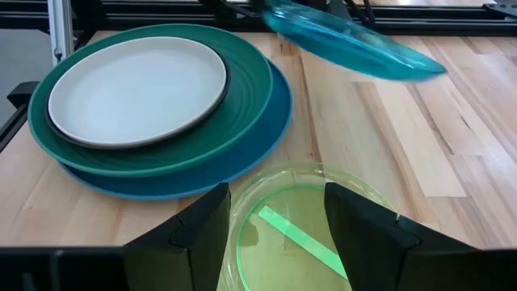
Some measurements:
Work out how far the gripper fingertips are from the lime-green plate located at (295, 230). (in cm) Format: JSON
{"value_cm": 12.4}
